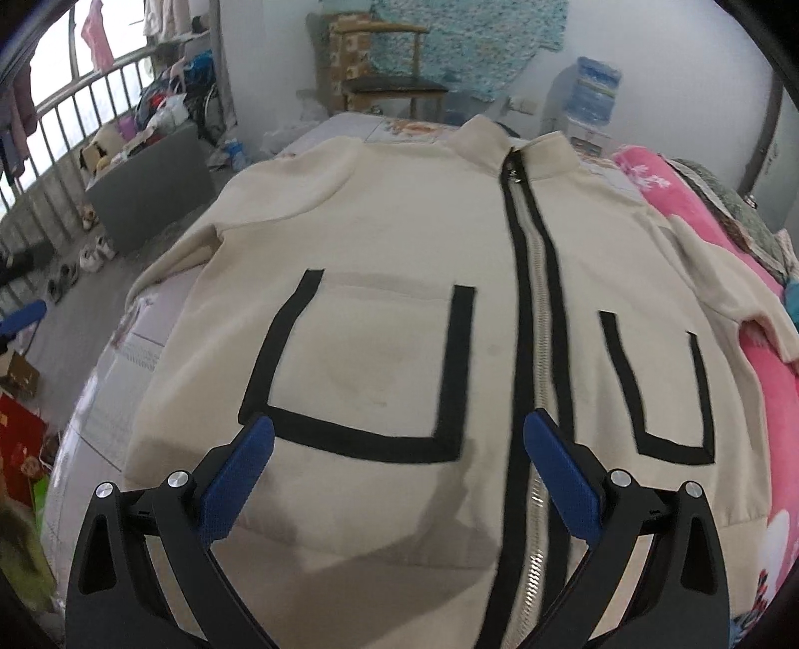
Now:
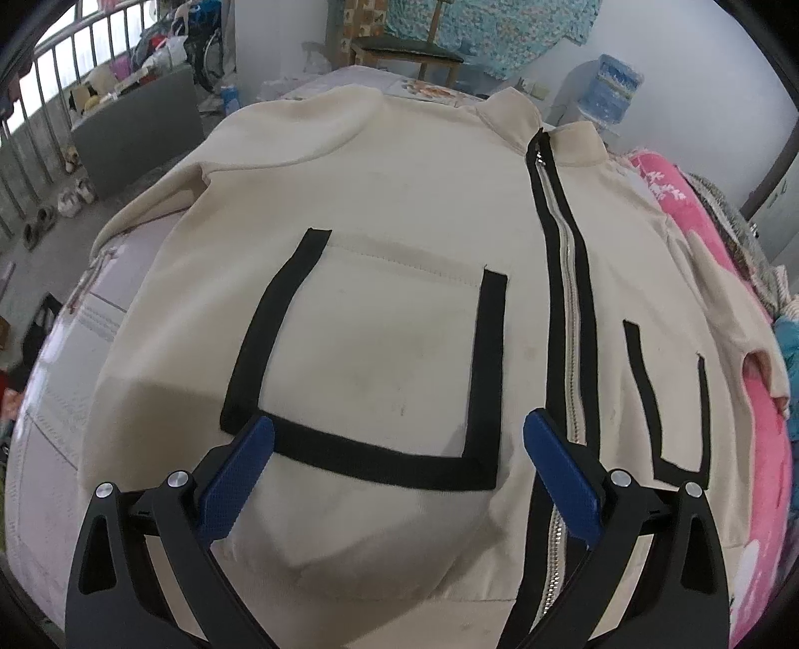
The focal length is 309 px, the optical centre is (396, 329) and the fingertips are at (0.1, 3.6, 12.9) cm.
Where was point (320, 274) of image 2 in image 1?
[316, 304]
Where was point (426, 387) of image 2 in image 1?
[402, 384]
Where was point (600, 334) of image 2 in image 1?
[571, 326]
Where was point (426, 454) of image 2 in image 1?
[404, 436]
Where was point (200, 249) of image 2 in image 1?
[221, 294]
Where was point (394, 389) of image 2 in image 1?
[377, 386]
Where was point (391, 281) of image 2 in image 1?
[373, 304]
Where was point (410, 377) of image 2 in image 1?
[389, 377]
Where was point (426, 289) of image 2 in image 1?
[402, 307]
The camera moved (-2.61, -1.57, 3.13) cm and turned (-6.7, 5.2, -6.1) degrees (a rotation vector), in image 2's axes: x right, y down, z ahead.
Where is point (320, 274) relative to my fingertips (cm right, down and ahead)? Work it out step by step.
In image 1: (316, 304)
Lens distortion: small
Without the rotation = (316, 304) rotated by (6.7, -5.2, 6.1) degrees = (289, 256)
Disparity in x = 289 - 320 = -31 px
Pixels from centre = 289 - 396 = -107 px
Depth = (focal length * move right - pixels from centre * move ahead) / disparity = (309 * (-2.61) - (-107) * 3.13) / (-31) = (-806.49 - (-334.91)) / (-31) = -471.58 / (-31) = 15.2 cm
Right of the camera ~ -3.9 cm
Down from the camera ~ -2.8 cm
Offset = (right, down, depth) - fingertips = (-3.9, -2.8, 15.2) - (0.1, 3.6, 12.9) = (-4.0, -6.4, 2.3) cm
Between the fingers? no
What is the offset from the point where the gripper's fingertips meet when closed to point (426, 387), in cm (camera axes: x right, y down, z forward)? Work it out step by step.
In image 1: (402, 384)
Lens distortion: small
Without the rotation = (402, 384) rotated by (6.7, -5.2, 6.1) degrees = (370, 346)
Disparity in x = 370 - 426 = -56 px
Pixels from centre = 370 - 396 = -26 px
Depth = (focal length * move right - pixels from centre * move ahead) / disparity = (309 * (-2.61) - (-26) * 3.13) / (-56) = (-806.49 - (-81.38)) / (-56) = -725.11 / (-56) = 12.9 cm
Right of the camera = (x - centre x) * depth / focal length = (426 - 396) * 12.9 / 309 = 1.3 cm
Down from the camera = (y - centre y) * depth / focal length = (387 - 329) * 12.9 / 309 = 2.4 cm
Offset = (right, down, depth) - fingertips = (1.3, 2.4, 12.9) - (0.1, 3.6, 12.9) = (1.2, -1.2, 0.0) cm
Between the fingers? maybe
